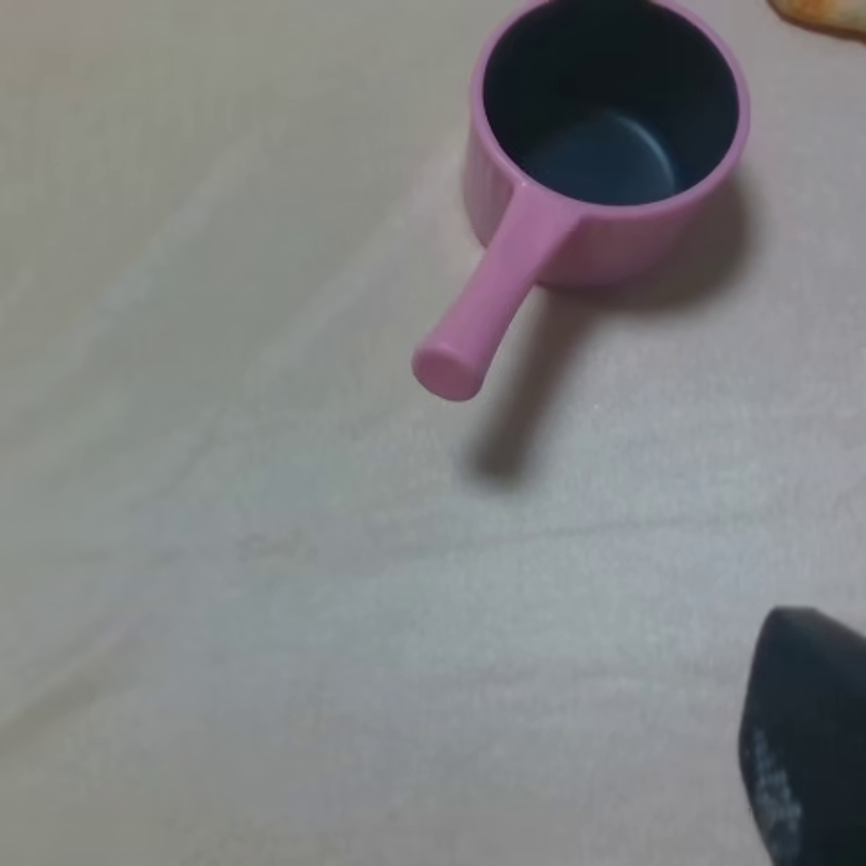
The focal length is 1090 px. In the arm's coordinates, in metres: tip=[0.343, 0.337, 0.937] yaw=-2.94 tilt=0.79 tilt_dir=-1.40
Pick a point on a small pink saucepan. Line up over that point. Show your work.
Small pink saucepan: at (610, 103)
Spot straight below the gripper: (287, 819)
Gap right in the picture ≈ 0.119 m
Gap up in the picture ≈ 0.243 m
Picture right, in the arm's axes = (cos(yaw), sin(yaw)) = (cos(-2.94), sin(-2.94)) = (-0.980, -0.200)
Picture up, in the arm's axes = (-sin(yaw), cos(yaw)) = (0.200, -0.980)
Move = gap right · picture right + gap up · picture up = 0.119 · (-0.980, -0.200) + 0.243 · (0.200, -0.980) = (-0.068, -0.262) m
Goal = tip + move = (0.343, 0.337) + (-0.068, -0.262) = (0.275, 0.075) m
Length of the move = √((-0.068)² + (-0.262)²) = 0.271 m
Lined up before moving (within 0.02 m)? 0.271 ≥ 0.02, so no
